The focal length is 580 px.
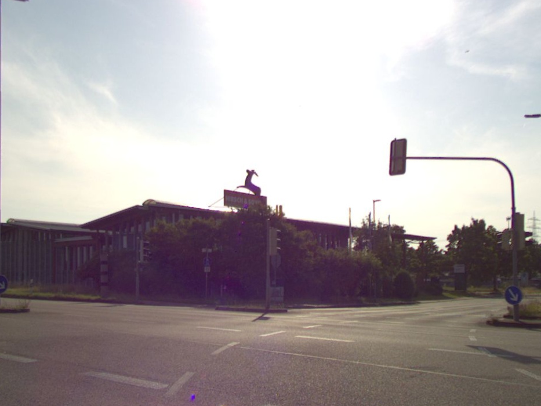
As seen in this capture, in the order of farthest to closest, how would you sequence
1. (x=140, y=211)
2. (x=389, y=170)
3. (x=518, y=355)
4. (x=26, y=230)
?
(x=26, y=230) → (x=140, y=211) → (x=389, y=170) → (x=518, y=355)

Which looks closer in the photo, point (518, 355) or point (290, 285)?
point (518, 355)

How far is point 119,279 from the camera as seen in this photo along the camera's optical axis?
4059 centimetres

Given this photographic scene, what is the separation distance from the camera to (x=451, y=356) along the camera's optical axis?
937cm

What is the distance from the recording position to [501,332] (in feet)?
51.6

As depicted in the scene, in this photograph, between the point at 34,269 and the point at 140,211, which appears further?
the point at 34,269

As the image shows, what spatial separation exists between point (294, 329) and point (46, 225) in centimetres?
6585

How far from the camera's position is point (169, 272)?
3644 centimetres

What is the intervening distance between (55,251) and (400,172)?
5440 centimetres

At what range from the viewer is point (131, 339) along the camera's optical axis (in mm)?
11118

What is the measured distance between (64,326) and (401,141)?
13.9 metres

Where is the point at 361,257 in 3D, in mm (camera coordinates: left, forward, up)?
(-7086, 45938, -4167)

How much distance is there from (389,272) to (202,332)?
44.3m

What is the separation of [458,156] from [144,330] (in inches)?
496

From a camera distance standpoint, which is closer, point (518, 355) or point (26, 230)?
point (518, 355)

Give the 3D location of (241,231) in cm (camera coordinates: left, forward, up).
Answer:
(190, 3724, -182)

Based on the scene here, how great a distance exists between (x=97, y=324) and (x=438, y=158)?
42.3ft

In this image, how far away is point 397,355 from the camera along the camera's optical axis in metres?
9.43

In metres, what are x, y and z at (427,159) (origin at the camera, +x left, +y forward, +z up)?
(-5.45, 21.01, 1.45)

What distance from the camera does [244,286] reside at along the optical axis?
40.7 m

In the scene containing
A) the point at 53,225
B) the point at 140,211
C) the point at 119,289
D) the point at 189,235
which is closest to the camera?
the point at 189,235

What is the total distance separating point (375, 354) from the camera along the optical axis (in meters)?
9.57

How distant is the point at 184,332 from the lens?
1277 cm
